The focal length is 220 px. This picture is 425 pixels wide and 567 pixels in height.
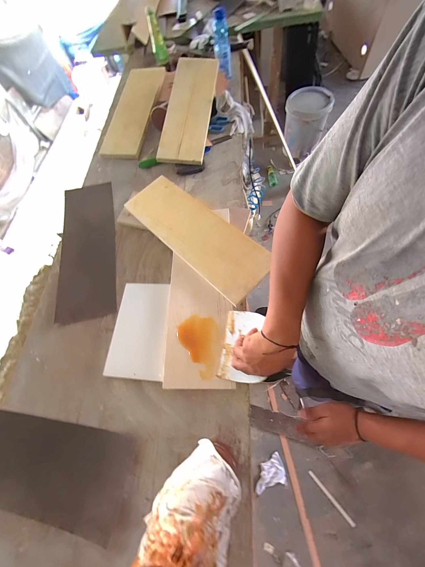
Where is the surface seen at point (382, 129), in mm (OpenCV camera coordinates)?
(156, -141, 206)

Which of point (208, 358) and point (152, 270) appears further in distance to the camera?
point (152, 270)

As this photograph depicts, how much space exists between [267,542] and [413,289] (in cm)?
133.1

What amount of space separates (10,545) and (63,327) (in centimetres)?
43.0

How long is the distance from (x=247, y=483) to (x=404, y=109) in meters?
0.589

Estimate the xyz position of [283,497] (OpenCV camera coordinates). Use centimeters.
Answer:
(32.0, 96.1, 100.8)

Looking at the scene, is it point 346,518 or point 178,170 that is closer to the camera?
point 178,170

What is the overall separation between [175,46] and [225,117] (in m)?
0.553

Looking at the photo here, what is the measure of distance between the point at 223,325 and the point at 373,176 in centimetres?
39.1

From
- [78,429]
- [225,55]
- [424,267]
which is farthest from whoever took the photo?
[225,55]

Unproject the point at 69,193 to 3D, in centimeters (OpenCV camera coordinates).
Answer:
(-50.3, -31.6, 79.2)

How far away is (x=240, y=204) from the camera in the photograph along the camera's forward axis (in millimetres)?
711

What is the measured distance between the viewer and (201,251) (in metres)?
0.598

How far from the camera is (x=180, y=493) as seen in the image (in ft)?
0.785

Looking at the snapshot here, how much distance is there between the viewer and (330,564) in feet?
3.010

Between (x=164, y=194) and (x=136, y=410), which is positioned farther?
(x=164, y=194)

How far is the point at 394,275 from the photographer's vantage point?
219 millimetres

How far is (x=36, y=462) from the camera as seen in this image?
50.3 centimetres

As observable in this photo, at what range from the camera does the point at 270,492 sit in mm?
1017

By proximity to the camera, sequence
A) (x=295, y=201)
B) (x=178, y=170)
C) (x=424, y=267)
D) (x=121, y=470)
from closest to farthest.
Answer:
(x=424, y=267) → (x=295, y=201) → (x=121, y=470) → (x=178, y=170)

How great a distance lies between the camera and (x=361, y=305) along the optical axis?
268 mm

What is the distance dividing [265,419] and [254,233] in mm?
1152

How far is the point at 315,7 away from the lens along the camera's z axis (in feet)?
3.808
